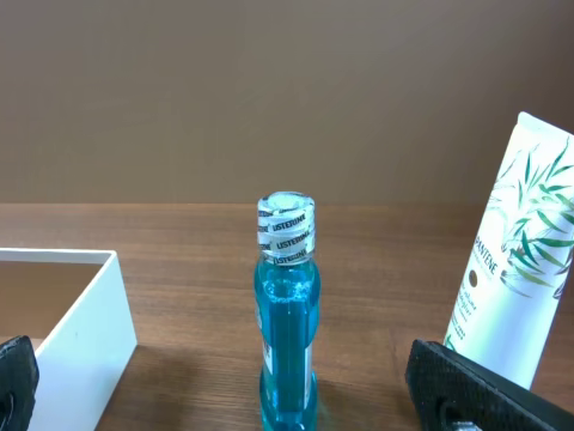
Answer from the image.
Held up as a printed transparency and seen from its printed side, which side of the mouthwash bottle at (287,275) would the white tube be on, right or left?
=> Right.
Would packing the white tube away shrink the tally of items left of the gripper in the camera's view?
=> No.
